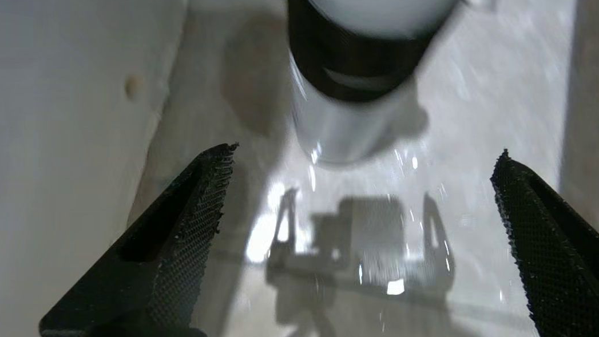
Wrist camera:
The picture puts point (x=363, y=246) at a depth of 221 millimetres.
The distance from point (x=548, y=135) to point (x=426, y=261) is 121 millimetres.
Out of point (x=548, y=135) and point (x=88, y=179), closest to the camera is point (x=88, y=179).
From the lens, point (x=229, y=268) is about 218 millimetres away.
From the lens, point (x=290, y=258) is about 219 millimetres away.
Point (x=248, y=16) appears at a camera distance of 241 millimetres.
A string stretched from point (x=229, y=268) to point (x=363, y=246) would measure 81 millimetres.
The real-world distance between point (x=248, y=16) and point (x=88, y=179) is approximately 136 millimetres.
